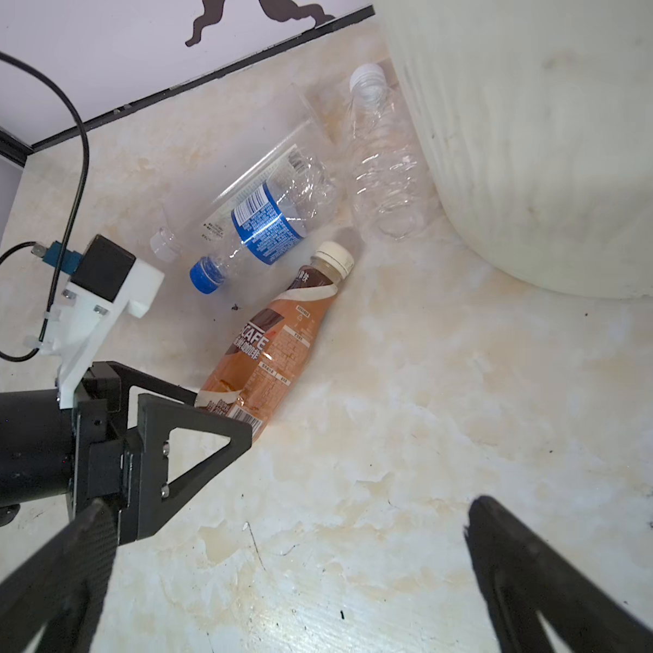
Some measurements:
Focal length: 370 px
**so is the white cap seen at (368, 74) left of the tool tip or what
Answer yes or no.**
No

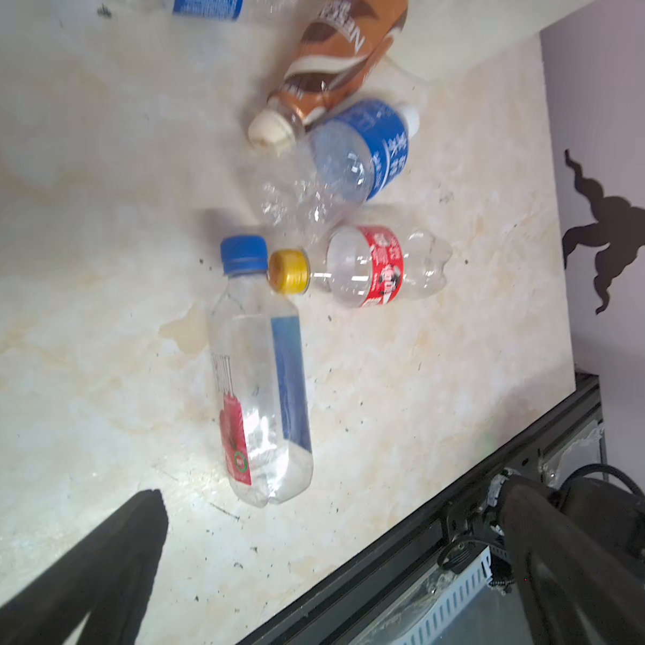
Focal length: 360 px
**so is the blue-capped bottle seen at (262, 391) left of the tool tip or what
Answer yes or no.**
Yes

